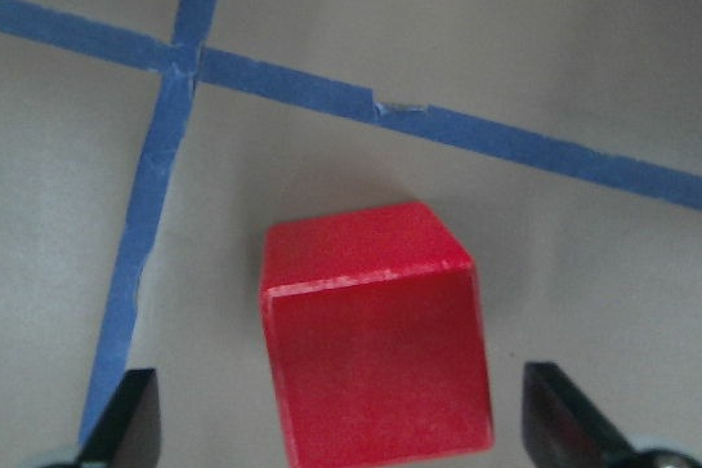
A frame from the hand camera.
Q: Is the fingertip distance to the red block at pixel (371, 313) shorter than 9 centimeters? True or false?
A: True
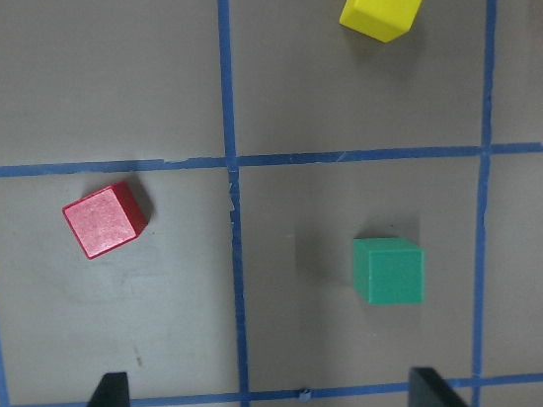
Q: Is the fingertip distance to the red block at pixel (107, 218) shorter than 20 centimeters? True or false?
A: False
